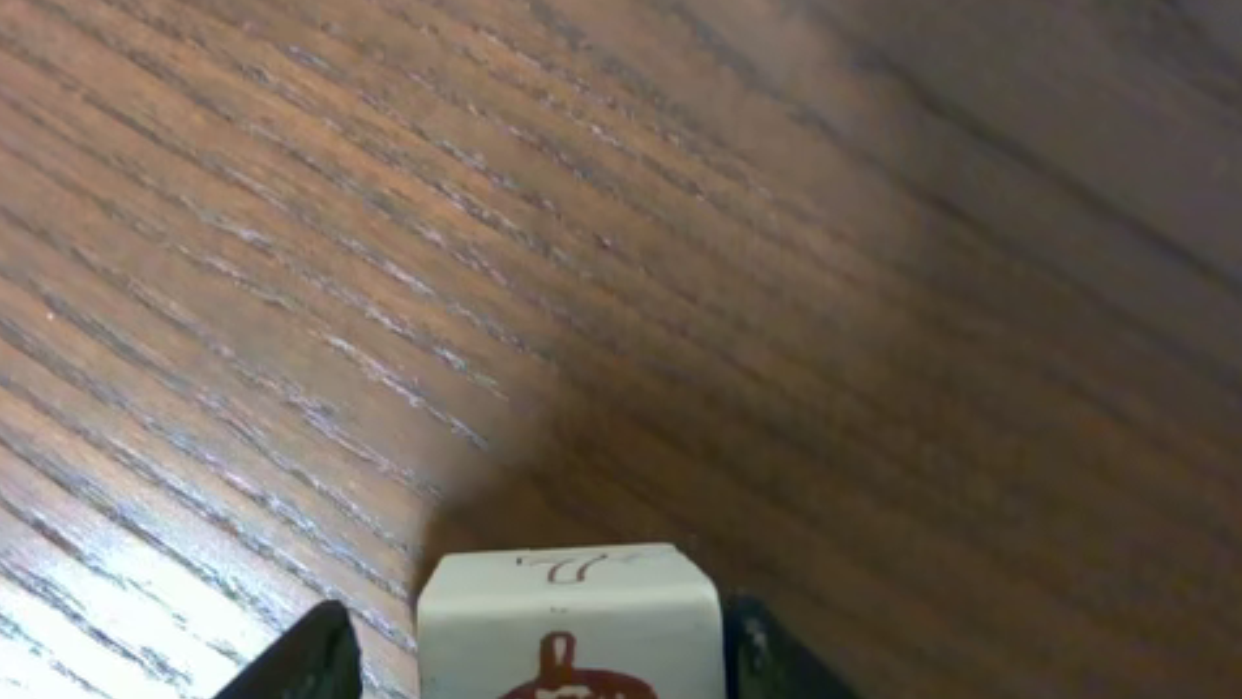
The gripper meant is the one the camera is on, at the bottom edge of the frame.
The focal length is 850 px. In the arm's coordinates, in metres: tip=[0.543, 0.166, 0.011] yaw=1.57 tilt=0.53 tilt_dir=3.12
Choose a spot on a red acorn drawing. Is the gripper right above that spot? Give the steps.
Red acorn drawing: at (570, 676)
Going straight down, the gripper lands at: (519, 671)
Offset right in the picture: about 0.006 m
Offset up in the picture: about 0.001 m
Picture right, in the arm's axes = (cos(yaw), sin(yaw)) = (cos(1.57), sin(1.57)) = (0.001, 1.000)
Picture up, in the arm's axes = (-sin(yaw), cos(yaw)) = (-1.000, 0.001)
Move = offset right * picture right + offset up * picture up = 0.006 * (0.001, 1.000) + 0.001 * (-1.000, 0.001) = (-0.001, 0.006) m
Goal = tip + move = (0.543, 0.166) + (-0.001, 0.006) = (0.542, 0.172) m
Length of the move = sqrt((-0.001)^2 + 0.006^2) = 0.006 m
Lined up (within 0.02 m)? 0.006 < 0.02, so yes
